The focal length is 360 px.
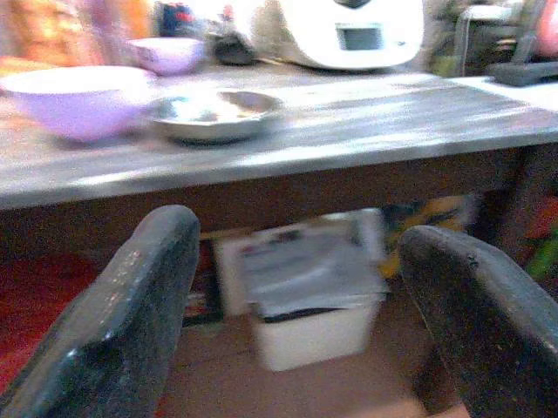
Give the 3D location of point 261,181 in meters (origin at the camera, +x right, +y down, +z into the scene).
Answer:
(-0.021, -0.027, 0.363)

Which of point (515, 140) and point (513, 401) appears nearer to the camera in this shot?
point (513, 401)

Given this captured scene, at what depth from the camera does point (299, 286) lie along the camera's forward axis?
2.727 feet

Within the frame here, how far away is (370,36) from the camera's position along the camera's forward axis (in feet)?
2.332

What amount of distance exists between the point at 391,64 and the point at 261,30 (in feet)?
1.130

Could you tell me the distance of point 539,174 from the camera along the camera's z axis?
477 mm

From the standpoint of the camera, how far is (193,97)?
44.3cm

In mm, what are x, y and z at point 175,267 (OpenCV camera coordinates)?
(-24, 14, 80)

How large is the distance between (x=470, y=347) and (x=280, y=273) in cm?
80.1

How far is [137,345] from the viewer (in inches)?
2.42

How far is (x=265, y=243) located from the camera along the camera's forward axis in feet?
3.031

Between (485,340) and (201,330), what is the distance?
41.71 inches

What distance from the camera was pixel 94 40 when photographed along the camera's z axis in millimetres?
523

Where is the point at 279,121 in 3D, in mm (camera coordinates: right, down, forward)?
(-4, -107, 439)

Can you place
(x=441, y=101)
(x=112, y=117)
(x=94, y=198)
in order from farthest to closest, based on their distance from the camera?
1. (x=441, y=101)
2. (x=112, y=117)
3. (x=94, y=198)

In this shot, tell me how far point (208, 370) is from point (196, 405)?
0.093m

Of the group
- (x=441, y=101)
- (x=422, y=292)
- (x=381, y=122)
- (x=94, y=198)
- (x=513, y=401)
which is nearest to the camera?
(x=513, y=401)

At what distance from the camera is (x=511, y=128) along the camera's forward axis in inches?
16.29

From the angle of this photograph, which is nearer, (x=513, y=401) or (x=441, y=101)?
(x=513, y=401)

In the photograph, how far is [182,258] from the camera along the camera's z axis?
0.282 feet

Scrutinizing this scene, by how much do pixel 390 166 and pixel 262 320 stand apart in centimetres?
51.3

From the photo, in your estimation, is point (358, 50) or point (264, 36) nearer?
point (358, 50)
